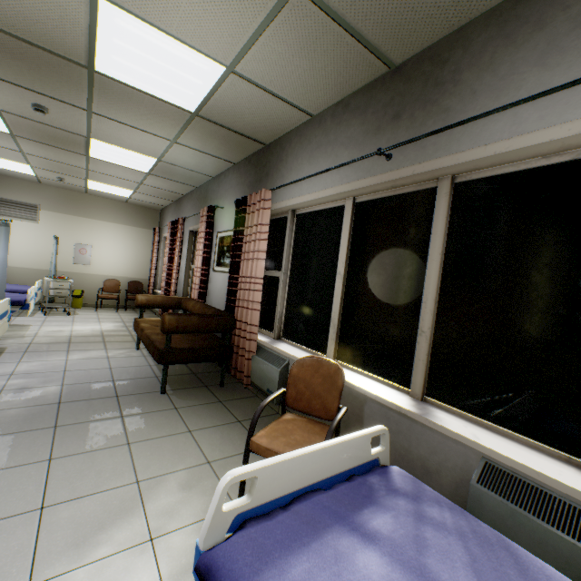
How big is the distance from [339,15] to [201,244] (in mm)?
4030

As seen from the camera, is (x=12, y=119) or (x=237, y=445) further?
(x=12, y=119)

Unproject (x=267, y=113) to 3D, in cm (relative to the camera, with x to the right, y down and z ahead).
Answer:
(-26, -195, 321)

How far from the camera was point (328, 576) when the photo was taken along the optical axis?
873 millimetres

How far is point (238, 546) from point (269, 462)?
258mm

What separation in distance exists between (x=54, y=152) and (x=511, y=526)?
757 cm

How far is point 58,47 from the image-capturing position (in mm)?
2564

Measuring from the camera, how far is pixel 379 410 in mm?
2219

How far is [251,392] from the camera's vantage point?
12.3 feet

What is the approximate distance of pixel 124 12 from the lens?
213cm

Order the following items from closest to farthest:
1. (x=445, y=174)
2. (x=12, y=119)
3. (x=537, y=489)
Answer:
(x=537, y=489) < (x=445, y=174) < (x=12, y=119)

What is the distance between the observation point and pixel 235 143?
4035 millimetres

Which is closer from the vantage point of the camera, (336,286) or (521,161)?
(521,161)

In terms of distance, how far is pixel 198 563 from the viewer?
93 cm

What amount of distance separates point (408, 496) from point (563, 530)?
0.71 metres

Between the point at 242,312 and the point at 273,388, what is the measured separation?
1145 mm

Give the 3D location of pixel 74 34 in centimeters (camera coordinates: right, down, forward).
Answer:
(-178, -210, 239)

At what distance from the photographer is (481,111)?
1.80 meters

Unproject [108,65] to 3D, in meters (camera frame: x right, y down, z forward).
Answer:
(-1.71, -2.11, 2.72)

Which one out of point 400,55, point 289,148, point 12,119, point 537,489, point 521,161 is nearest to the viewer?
point 537,489

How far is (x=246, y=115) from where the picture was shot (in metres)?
3.29

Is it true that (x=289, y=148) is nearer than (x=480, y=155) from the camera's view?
No

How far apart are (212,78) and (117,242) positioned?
7776 mm
